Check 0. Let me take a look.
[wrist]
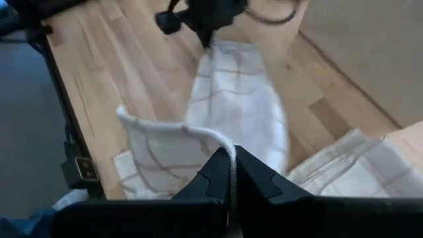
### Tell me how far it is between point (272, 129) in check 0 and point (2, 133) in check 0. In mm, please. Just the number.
522

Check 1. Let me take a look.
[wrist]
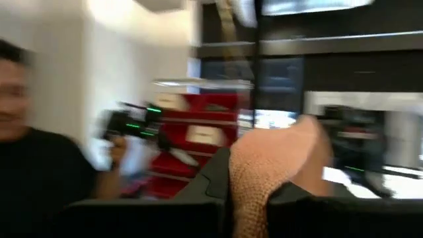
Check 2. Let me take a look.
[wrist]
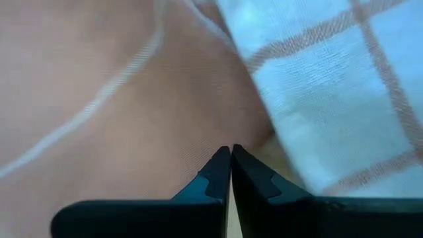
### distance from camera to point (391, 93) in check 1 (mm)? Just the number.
2011

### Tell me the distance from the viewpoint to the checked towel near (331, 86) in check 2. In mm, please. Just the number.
95

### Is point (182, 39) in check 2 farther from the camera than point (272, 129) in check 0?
no

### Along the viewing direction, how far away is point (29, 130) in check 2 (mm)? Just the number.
181

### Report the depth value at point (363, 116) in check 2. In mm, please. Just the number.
93

